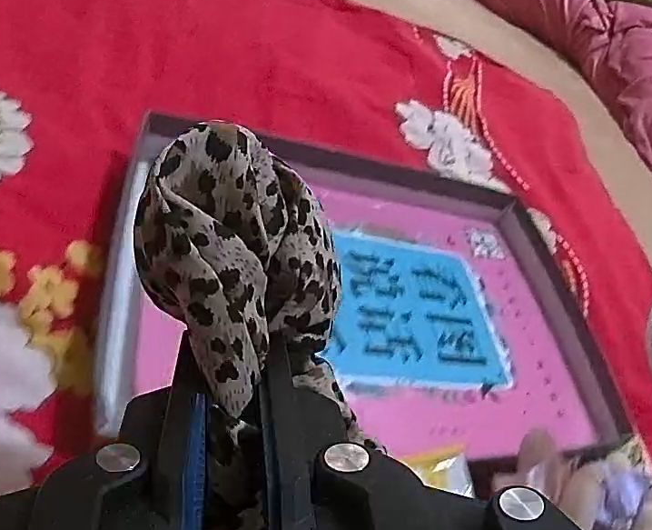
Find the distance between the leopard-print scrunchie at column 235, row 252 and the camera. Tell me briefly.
Around 9.7 cm.
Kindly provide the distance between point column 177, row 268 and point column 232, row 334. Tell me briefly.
1.4 cm
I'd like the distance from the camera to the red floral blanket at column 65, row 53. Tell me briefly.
Around 37.2 cm.
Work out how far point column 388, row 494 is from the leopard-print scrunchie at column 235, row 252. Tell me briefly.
About 4.9 cm, straight-line.
